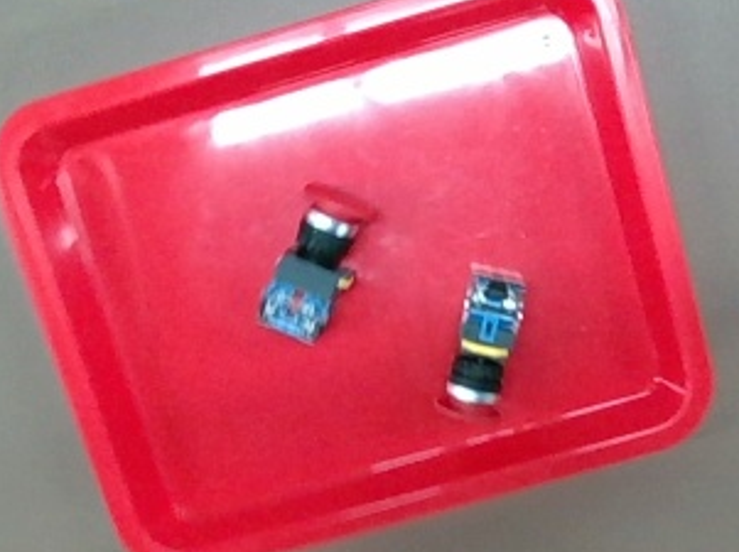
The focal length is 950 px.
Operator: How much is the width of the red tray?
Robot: 326 mm
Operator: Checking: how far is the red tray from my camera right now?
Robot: 503 mm
